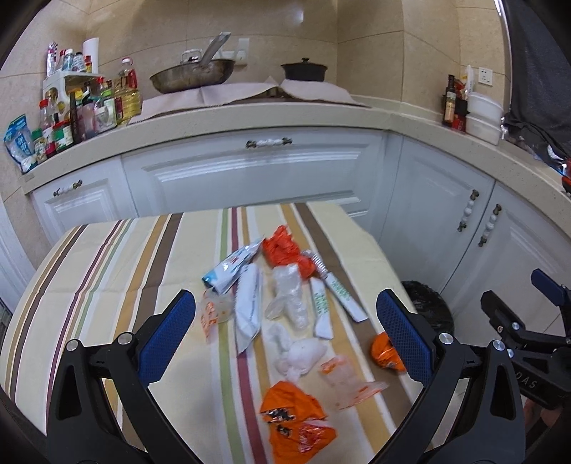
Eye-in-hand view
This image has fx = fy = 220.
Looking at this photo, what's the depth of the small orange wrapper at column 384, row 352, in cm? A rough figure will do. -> 20 cm.
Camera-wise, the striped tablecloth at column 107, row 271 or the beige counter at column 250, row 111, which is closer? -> The striped tablecloth.
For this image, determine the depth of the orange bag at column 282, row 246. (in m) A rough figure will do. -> 0.30 m.
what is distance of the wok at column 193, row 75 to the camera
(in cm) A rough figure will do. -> 51 cm.
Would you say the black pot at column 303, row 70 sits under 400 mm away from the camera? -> No.
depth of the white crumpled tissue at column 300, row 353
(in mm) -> 187 mm.
